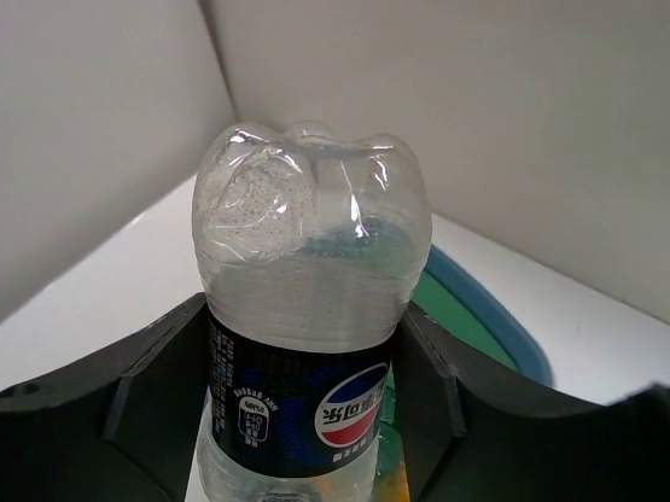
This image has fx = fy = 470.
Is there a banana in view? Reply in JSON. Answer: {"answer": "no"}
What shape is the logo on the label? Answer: The logo on the label is round.
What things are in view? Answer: An upside-down clear plastic bottle with a dark label, black gripper fingers, a green object with a blue rim, and pale walls are in view.
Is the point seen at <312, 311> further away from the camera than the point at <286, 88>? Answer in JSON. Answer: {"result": false}
